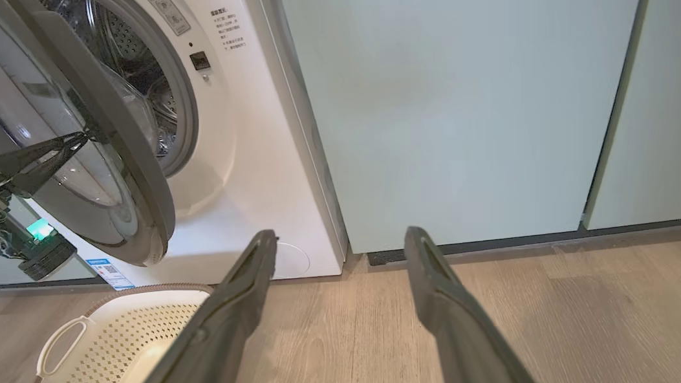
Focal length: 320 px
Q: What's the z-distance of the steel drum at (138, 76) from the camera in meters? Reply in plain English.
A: Looking through the camera, the steel drum at (138, 76) is about 0.480 m away.
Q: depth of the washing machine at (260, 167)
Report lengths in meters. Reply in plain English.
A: The washing machine at (260, 167) lies at roughly 0.521 m from the camera.
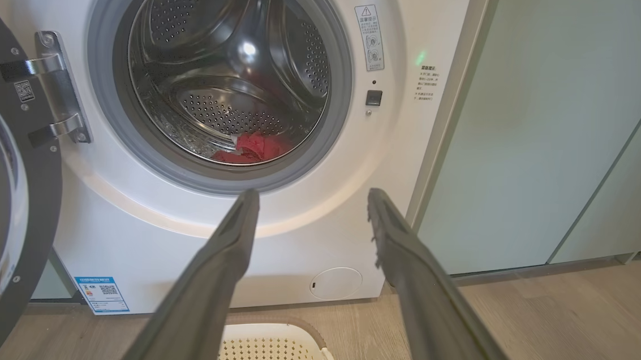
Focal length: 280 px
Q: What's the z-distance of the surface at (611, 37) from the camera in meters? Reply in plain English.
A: Looking through the camera, the surface at (611, 37) is about 0.391 m away.
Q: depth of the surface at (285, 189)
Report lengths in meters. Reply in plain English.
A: The surface at (285, 189) lies at roughly 0.474 m from the camera.
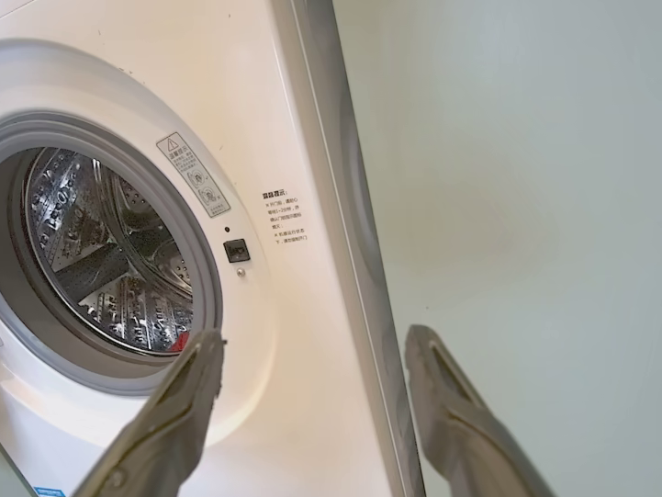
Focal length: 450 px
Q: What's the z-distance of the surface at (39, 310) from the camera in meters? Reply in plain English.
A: Looking through the camera, the surface at (39, 310) is about 0.576 m away.
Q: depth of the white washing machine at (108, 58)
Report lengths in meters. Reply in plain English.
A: The white washing machine at (108, 58) lies at roughly 0.370 m from the camera.
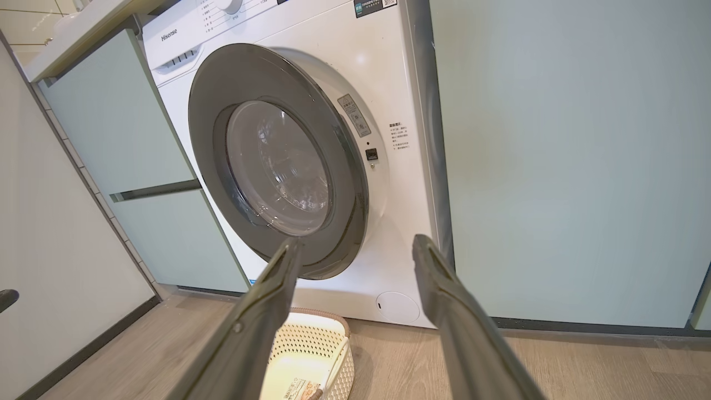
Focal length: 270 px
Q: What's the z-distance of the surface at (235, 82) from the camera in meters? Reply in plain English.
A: Looking through the camera, the surface at (235, 82) is about 0.530 m away.
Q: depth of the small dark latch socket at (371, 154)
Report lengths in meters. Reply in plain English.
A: The small dark latch socket at (371, 154) lies at roughly 0.545 m from the camera.
